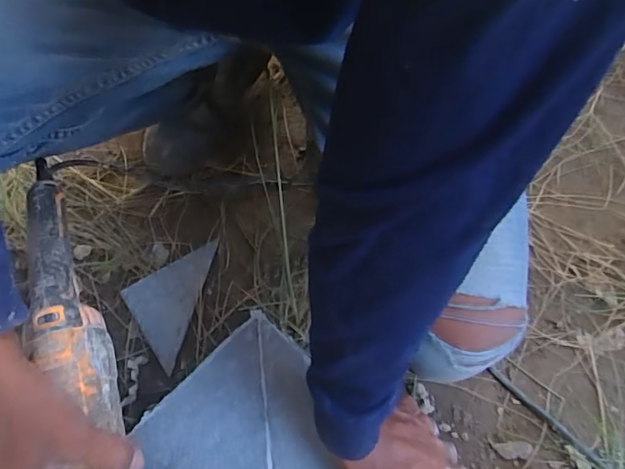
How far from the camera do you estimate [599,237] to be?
2.121 feet

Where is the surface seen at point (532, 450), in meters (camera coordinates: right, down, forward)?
(0.242, 0.238, 0.533)

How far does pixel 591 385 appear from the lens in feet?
1.856

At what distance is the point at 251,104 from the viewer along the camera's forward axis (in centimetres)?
74.3

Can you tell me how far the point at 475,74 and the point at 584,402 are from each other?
1.748ft

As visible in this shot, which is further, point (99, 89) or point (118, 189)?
point (118, 189)

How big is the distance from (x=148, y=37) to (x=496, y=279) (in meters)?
0.368

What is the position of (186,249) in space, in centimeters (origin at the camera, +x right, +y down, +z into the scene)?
(-16.0, 1.9, 61.8)

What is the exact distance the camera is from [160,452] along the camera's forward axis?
437mm

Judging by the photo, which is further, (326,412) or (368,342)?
(326,412)

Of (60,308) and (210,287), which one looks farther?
(210,287)

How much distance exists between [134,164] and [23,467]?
47.3 cm

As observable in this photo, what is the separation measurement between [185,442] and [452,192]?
352 millimetres

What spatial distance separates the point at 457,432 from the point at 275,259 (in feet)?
0.978

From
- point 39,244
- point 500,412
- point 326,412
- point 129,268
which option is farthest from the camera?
point 129,268

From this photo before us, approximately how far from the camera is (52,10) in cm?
40.3

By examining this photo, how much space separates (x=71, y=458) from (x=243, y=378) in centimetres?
16.7

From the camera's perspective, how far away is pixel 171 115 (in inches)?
25.83

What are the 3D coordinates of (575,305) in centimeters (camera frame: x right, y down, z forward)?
(32.5, 8.7, 59.9)

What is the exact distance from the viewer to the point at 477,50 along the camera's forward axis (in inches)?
6.26

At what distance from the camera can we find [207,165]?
69.9cm

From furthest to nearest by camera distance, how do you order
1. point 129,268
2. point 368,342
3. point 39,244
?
point 129,268 > point 39,244 > point 368,342

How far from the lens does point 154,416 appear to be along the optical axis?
0.450 metres
